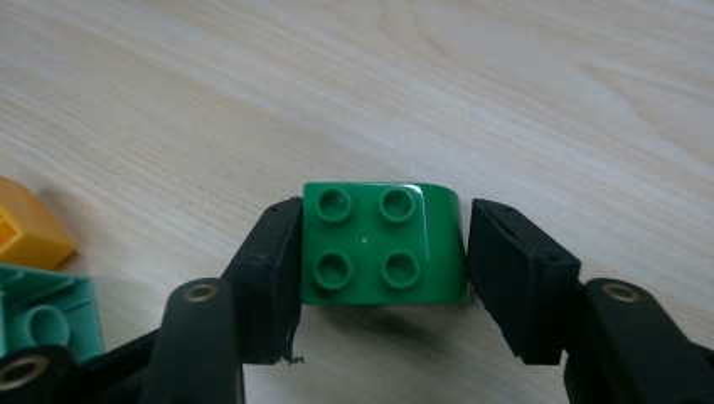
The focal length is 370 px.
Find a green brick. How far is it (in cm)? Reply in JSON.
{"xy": [383, 244], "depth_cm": 8.6}
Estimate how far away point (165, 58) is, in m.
0.142
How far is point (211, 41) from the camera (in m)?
0.144
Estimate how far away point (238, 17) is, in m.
0.147
